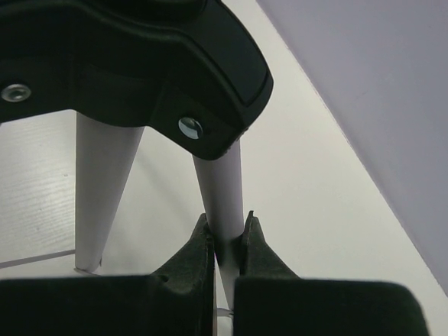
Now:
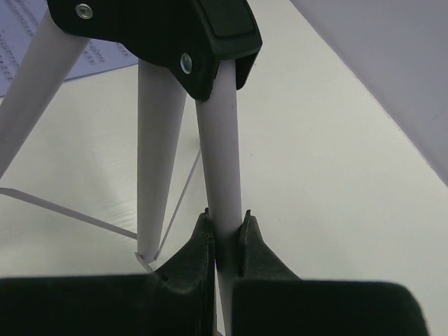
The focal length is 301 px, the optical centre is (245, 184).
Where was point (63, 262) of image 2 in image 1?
out of view
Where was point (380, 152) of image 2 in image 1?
[308, 132]
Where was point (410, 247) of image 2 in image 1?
[329, 225]
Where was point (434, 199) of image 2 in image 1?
[353, 180]
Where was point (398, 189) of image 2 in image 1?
[322, 169]
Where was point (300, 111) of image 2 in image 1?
hidden
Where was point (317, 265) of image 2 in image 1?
hidden
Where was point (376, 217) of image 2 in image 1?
[300, 196]
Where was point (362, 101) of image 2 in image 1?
[296, 79]
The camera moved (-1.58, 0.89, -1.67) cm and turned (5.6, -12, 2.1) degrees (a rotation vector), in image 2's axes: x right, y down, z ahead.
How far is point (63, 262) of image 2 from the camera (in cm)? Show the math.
Match in image 1: out of view, so can't triangulate
Depth: about 29.2 cm
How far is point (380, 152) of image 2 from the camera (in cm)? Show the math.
Match in image 1: (308, 132)
Lens distortion: small
With the camera's turn undone = (308, 132) rotated by (-5.6, 12, -2.1) degrees = (375, 156)
Disparity in x = 375 - 380 = -5 px, too small to triangulate
Depth: about 49.9 cm
